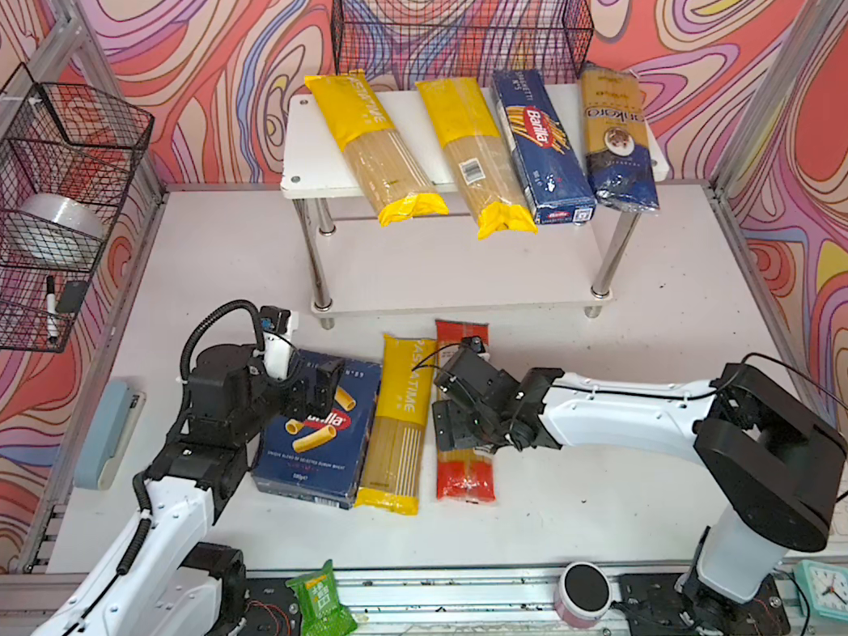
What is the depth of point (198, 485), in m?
0.575
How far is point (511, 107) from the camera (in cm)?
79.9
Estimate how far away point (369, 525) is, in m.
0.821
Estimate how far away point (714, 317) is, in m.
1.051
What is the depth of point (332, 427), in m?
0.830
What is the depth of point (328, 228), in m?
1.066
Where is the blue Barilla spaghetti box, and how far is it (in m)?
(561, 196), 0.693 m
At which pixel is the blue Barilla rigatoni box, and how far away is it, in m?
(321, 459), 0.808 m
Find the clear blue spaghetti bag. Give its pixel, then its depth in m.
(617, 150), 0.755 m
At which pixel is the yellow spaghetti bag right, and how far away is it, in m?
(482, 168), 0.724 m
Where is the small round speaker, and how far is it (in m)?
(583, 589), 0.718 m
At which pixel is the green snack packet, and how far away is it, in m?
(324, 620), 0.729 m
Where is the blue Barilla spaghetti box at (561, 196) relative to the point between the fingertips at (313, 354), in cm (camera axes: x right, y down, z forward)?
31.5, -21.4, -15.2
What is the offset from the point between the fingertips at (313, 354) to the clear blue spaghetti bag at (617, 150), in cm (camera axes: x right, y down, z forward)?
40.3, -27.8, -8.9
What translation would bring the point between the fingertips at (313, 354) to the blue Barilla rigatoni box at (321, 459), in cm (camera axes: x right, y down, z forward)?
1.7, 13.5, -3.7
